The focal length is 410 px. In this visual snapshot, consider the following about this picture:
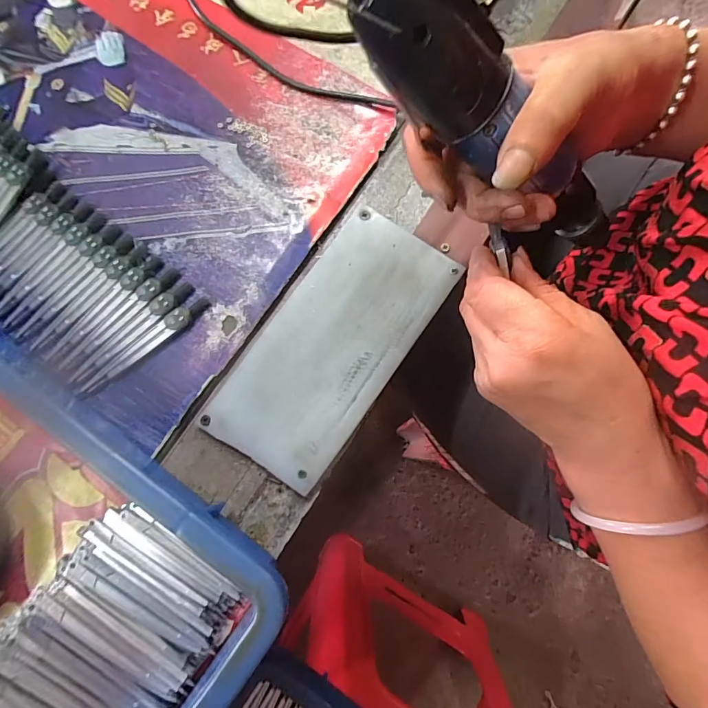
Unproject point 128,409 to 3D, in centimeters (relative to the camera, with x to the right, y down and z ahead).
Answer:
(-16.1, 4.0, 29.6)

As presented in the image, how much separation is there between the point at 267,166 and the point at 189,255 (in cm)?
9.5

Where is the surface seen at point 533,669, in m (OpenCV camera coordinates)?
(0.348, 0.612, 0.804)

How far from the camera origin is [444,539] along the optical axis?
0.871 m

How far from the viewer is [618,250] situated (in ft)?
1.081

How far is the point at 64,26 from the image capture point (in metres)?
0.360

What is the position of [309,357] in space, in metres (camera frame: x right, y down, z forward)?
(-0.032, 0.003, 0.295)

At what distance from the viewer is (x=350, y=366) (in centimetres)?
29.4

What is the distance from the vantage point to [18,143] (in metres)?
0.331

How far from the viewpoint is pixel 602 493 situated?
22.1cm

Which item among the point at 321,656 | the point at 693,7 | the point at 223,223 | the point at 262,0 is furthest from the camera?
the point at 693,7

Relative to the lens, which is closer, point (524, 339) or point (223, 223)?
point (524, 339)

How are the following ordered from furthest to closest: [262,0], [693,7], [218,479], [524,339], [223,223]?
1. [693,7]
2. [262,0]
3. [223,223]
4. [218,479]
5. [524,339]

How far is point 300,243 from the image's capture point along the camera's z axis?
0.319 meters

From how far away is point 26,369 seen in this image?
301mm

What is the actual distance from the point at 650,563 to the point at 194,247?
0.352 metres

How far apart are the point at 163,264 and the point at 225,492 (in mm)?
177

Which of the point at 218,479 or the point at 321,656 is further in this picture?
the point at 321,656

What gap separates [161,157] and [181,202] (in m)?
0.045

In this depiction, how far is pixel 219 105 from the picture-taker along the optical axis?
13.52 inches

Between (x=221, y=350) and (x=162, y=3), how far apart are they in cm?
31.9

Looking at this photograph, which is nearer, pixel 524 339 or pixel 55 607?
pixel 524 339

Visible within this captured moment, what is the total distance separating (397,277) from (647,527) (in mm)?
209
